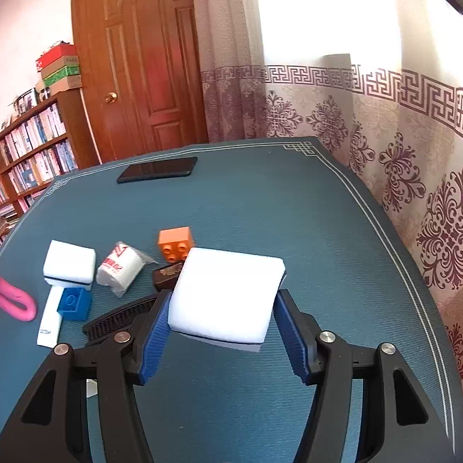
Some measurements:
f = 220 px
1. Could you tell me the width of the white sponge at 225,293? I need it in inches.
2.0in
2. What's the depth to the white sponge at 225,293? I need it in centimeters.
10.5cm
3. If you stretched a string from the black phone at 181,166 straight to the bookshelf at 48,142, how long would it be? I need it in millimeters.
1191mm
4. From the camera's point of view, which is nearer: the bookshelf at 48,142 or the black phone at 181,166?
the black phone
